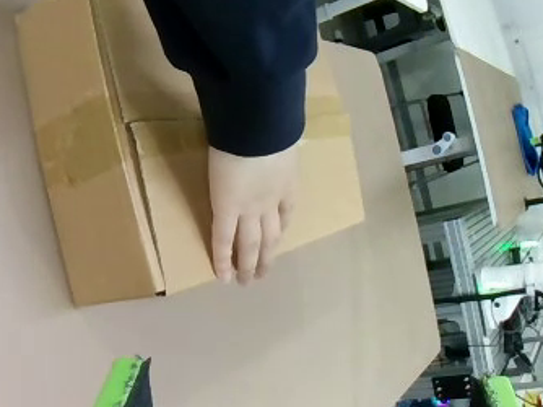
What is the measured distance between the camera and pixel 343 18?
3107 mm

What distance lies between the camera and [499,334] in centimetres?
194.3

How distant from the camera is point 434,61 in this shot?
10.542ft

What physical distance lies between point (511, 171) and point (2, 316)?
1.940 metres

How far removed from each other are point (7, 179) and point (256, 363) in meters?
0.340

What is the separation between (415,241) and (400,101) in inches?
96.13

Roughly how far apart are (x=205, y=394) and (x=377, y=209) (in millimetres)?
501

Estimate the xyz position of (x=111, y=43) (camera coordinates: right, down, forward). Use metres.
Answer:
(-0.118, -0.119, 0.416)

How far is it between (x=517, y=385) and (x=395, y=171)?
1.207 meters

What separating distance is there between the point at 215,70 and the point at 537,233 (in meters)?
2.545

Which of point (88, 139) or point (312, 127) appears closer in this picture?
point (88, 139)

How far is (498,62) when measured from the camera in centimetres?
233.7

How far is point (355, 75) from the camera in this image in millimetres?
1007

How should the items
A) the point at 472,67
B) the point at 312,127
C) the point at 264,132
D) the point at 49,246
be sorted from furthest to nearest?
1. the point at 472,67
2. the point at 312,127
3. the point at 49,246
4. the point at 264,132

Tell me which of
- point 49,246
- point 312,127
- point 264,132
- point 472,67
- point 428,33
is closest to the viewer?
point 264,132

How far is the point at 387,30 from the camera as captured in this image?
3100mm

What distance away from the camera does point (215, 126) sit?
0.396 m

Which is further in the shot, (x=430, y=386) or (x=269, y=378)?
(x=430, y=386)

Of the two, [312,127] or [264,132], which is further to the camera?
[312,127]

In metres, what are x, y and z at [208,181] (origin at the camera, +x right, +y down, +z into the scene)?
(-0.050, -0.018, 0.469)

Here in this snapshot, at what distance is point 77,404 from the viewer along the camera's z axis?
44.2cm

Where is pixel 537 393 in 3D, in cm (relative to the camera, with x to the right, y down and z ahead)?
(97.3, 68.1, 192.3)

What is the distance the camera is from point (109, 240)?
1.424 feet
